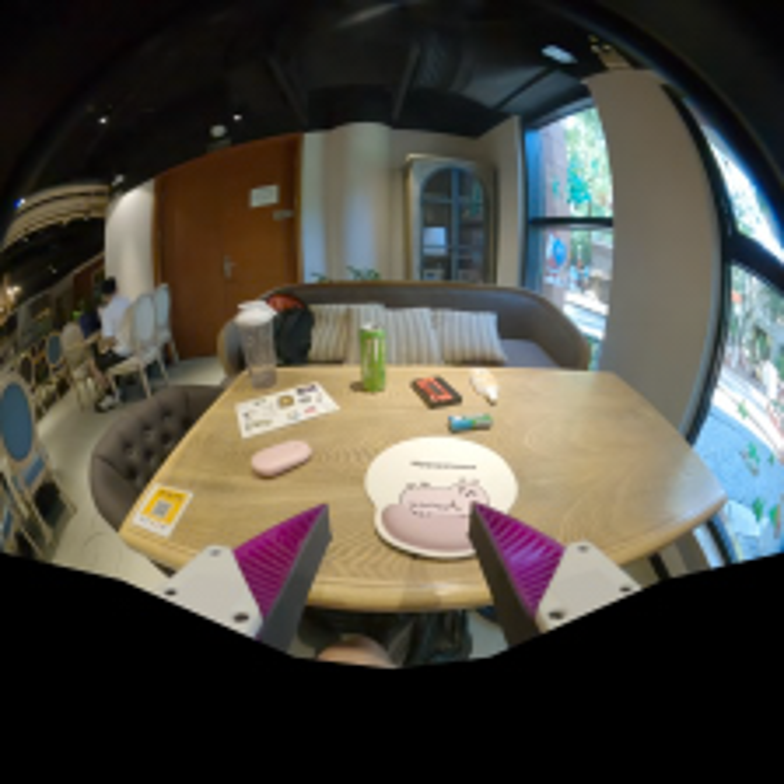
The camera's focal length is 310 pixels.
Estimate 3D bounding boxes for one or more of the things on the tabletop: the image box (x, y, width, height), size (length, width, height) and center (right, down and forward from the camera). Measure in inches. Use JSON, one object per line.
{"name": "pink case", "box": [382, 504, 90, 49], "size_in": [4.6, 2.0, 0.6], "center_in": [1.7, 7.0, 14.2]}

